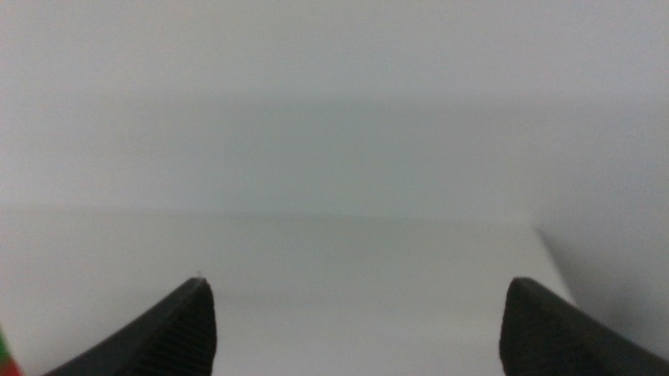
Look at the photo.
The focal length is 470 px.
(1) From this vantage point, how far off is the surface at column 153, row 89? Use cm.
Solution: 59.8 centimetres.
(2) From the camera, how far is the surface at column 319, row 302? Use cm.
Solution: 49.3 centimetres.
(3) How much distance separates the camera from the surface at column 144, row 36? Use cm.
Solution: 56.8 centimetres.
